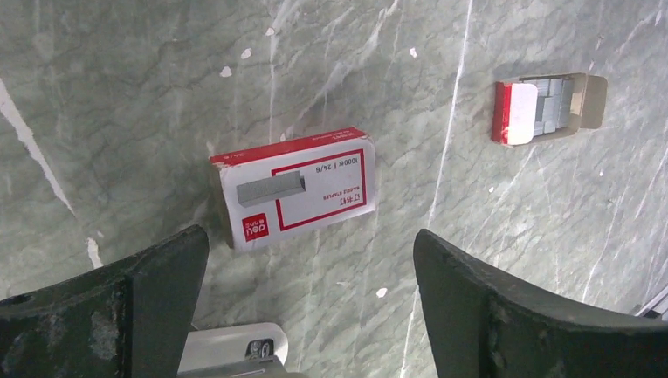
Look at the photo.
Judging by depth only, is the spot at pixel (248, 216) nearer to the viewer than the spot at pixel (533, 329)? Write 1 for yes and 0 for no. 0
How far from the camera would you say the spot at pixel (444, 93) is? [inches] 8.0 inches.
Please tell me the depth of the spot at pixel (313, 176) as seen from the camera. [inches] 6.2 inches.
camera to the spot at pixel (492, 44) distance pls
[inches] 8.4 inches.
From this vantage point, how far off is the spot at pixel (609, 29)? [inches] 10.4 inches.
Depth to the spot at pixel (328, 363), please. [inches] 8.4 inches.
